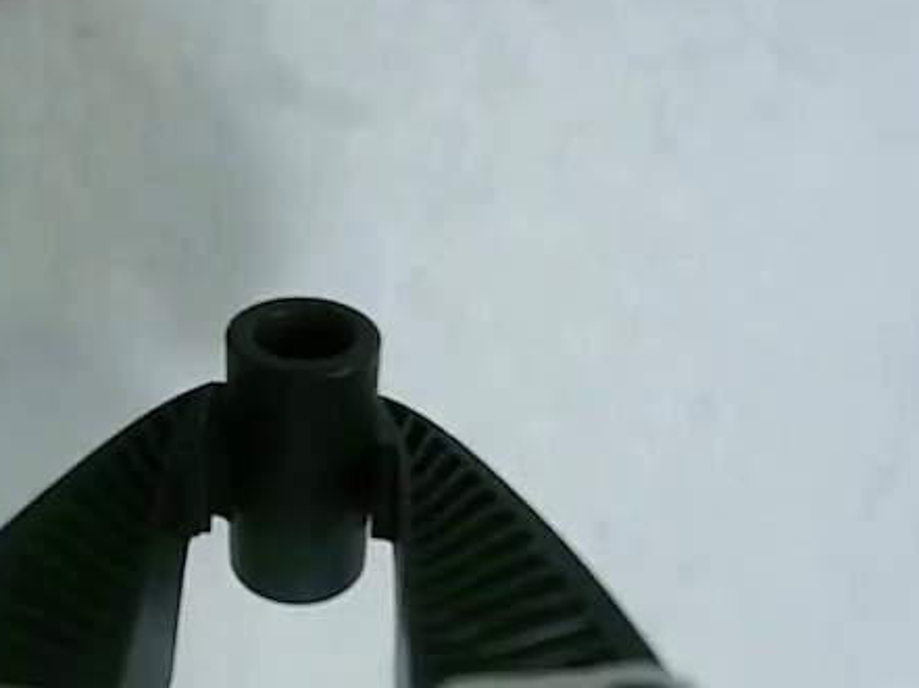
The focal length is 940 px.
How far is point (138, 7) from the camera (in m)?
0.14
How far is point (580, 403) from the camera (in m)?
0.17
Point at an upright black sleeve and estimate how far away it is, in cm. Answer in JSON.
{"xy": [305, 445], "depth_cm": 11.5}
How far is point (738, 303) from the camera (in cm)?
17.1
